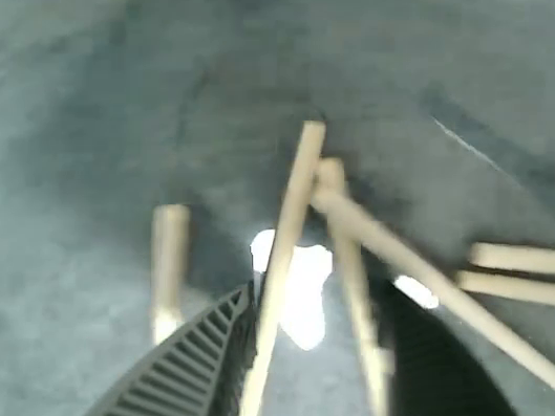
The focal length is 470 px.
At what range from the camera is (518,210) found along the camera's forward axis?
0.11 meters

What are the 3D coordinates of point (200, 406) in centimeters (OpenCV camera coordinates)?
(-1.4, 3.6, 8.5)

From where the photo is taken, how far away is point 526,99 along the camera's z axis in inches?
3.90

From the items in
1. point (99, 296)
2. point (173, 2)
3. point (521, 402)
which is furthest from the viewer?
point (521, 402)

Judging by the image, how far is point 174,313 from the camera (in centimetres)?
11.9

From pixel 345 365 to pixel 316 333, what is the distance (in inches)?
0.56

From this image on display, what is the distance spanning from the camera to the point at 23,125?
0.319 ft

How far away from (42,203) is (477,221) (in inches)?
3.88

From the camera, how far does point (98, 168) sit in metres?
0.10

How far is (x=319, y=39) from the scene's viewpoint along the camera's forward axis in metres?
0.09

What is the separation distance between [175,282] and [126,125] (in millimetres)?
39

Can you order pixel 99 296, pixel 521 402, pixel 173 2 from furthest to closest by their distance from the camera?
pixel 521 402
pixel 99 296
pixel 173 2

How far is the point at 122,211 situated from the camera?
106mm

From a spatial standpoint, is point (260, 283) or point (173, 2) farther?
point (260, 283)

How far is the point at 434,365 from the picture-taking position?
91 mm

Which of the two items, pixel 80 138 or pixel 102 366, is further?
pixel 102 366

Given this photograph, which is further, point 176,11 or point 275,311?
point 275,311

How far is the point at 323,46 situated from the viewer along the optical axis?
0.09 m

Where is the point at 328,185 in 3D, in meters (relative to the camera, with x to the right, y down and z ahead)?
(0.011, -0.005, 0.105)

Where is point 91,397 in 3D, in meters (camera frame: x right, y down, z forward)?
(-0.050, 0.051, 0.129)

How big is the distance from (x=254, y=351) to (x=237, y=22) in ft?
0.26

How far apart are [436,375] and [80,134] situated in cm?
8.5

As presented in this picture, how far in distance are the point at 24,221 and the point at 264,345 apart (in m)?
0.06
